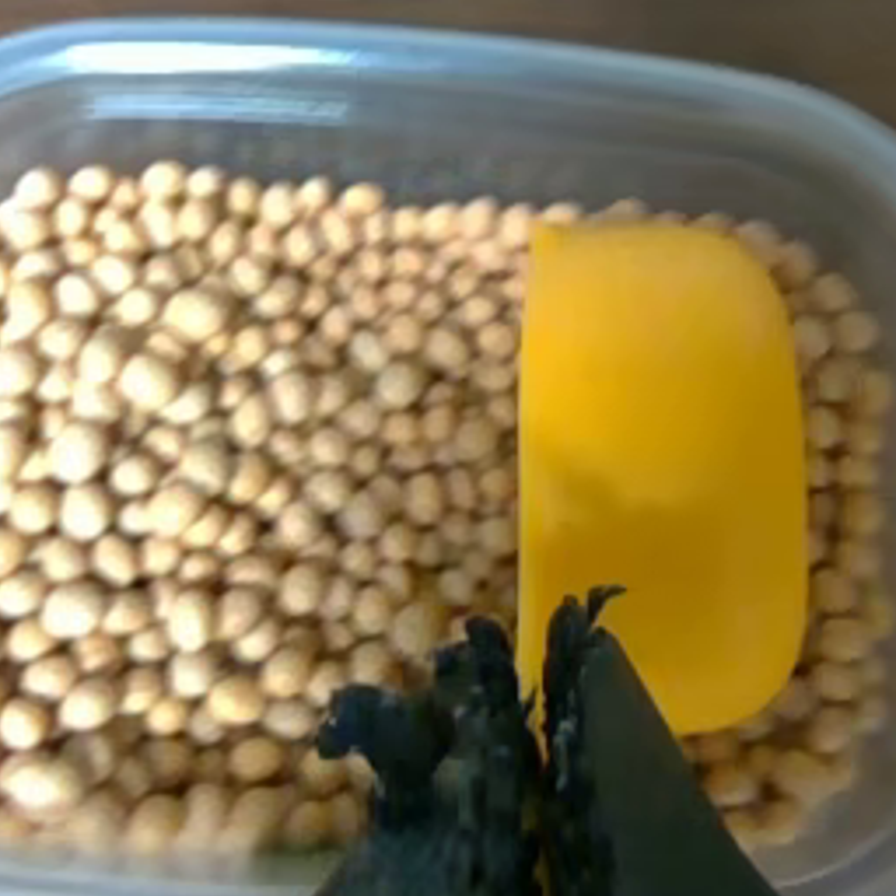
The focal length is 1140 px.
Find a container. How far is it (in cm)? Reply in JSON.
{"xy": [439, 113], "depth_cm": 16.5}
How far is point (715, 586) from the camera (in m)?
0.122
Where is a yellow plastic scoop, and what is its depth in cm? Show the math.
Position in the image: (659, 341)
Endpoints: (519, 479), (803, 479)
Size in pixels = 803 - 519 = 284 px
Actual size: about 3.2 cm
Depth = focal length * actual size / size in pixels = 1140 * 3.2 / 284 = 12.8 cm
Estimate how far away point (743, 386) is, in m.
0.130
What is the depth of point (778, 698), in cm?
15.6
